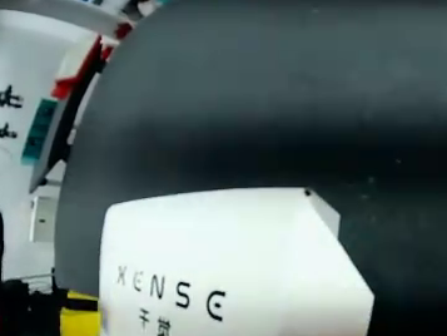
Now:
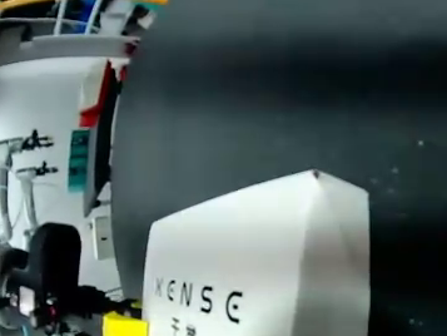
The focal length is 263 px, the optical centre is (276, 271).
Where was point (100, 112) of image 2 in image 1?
[75, 86]
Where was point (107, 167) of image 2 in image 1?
[65, 146]
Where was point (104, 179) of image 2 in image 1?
[58, 158]
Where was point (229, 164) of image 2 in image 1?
[206, 162]
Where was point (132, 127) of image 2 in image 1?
[106, 108]
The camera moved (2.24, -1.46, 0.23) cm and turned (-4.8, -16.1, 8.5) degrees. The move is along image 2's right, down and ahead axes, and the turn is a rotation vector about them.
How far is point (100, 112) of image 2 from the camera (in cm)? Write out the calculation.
Same point in image 1: (75, 86)
Lens distortion: too large to triangulate
Depth by eye: about 87.4 cm
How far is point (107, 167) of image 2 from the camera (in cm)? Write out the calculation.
Same point in image 1: (65, 146)
Lens distortion: too large to triangulate
Depth by eye: about 101.2 cm
